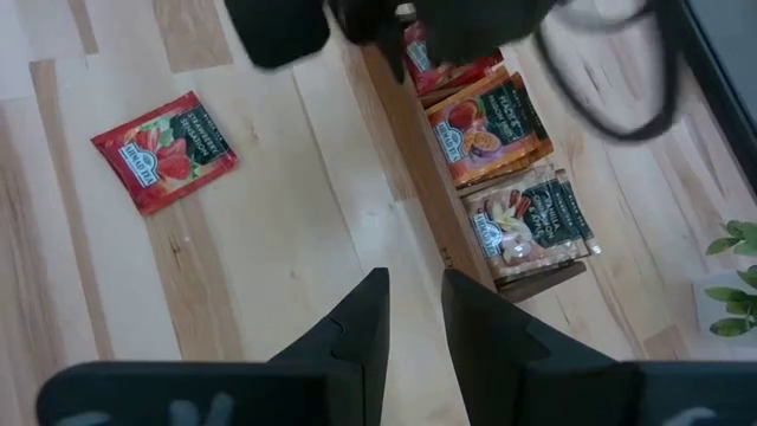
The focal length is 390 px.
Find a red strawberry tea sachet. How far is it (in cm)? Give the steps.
Pixel: (167, 152)
Edges: (120, 177), (214, 125)
Span in pixels = √((214 - 120)² + (177 - 125)²) = 107 px
Actual span ≈ 7.2 cm
Distance from the camera = focal length · actual span / span in pixels = 390 · 7.2 / 107 = 26.2 cm
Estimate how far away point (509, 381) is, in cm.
6.5
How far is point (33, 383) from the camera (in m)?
0.225
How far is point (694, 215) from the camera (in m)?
0.392
